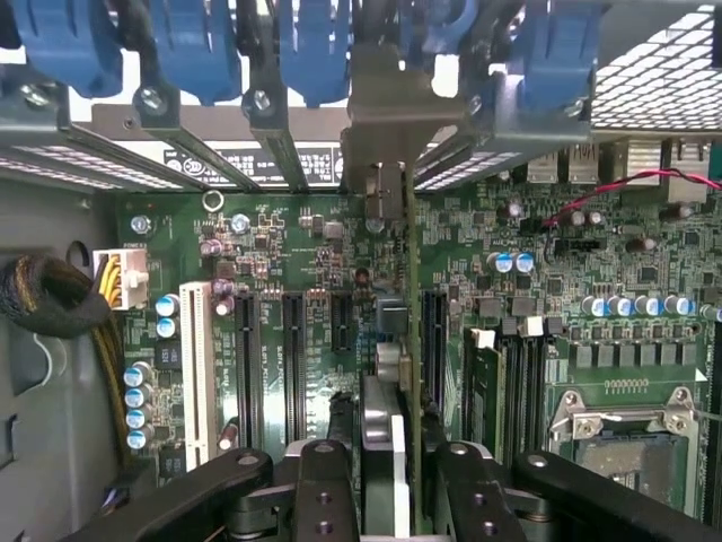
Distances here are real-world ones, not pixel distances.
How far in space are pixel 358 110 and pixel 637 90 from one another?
87 mm

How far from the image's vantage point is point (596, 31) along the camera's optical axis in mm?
72

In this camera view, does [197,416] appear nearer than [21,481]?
No

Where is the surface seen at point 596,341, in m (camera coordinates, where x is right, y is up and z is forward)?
(0.111, -0.031, 0.207)

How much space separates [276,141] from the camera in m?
0.098

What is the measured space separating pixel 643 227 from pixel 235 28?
0.663 feet

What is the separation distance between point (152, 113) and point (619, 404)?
227 millimetres

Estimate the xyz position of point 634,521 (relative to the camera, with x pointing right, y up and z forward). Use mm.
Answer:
(48, -42, 76)

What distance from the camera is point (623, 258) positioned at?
20.6 centimetres

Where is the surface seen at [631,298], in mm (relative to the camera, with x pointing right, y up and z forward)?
(127, -11, 207)

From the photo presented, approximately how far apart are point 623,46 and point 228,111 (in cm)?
15.1

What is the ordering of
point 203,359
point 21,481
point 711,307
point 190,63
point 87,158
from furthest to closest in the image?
point 711,307 > point 203,359 > point 21,481 > point 87,158 > point 190,63

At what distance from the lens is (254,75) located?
3.24 inches

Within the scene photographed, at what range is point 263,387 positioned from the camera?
0.197 m

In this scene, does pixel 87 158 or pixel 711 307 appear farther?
pixel 711 307

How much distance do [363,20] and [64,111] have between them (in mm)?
58

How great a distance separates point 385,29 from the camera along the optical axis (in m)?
0.080

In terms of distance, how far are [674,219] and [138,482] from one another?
0.259 meters

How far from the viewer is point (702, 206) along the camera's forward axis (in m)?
0.207

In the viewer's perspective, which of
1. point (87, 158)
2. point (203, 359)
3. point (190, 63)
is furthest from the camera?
point (203, 359)

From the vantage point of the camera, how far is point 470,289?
201 millimetres

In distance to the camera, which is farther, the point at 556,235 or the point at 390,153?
the point at 556,235

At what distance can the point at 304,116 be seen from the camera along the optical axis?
19.3cm
